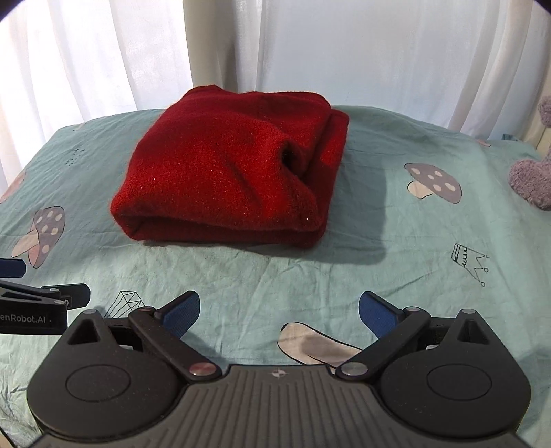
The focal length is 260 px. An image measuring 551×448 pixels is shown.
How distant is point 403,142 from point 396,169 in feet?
0.310

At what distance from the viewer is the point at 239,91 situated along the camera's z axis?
0.510 meters

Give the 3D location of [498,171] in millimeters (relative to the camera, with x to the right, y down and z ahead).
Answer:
(419, -114, 353)

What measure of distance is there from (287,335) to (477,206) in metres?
0.328

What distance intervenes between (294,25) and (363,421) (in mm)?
535

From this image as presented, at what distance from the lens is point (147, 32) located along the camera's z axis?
0.371 metres

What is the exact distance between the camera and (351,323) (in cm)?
20.8

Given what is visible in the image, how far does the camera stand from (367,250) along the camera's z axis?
25.6 centimetres

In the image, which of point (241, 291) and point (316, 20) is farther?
point (316, 20)

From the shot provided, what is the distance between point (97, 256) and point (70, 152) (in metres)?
0.378

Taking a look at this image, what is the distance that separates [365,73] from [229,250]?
44.8cm

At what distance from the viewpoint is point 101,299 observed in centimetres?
21.7

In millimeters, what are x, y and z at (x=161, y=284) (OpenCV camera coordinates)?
(-119, 54, 233)

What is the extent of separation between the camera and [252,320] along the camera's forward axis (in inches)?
8.31

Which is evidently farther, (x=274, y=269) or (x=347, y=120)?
(x=347, y=120)

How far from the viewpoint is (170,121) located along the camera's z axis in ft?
0.832

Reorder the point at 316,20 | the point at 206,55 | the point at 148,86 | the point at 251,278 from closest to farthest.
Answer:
the point at 251,278
the point at 316,20
the point at 206,55
the point at 148,86

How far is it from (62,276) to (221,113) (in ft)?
0.927

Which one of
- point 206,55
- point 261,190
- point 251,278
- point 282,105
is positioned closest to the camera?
point 261,190

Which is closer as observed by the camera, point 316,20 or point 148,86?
point 316,20

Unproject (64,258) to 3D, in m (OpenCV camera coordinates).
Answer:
(-0.285, 0.036, 0.248)

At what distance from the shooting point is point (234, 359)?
18.9 centimetres

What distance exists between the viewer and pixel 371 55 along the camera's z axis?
1.314 ft
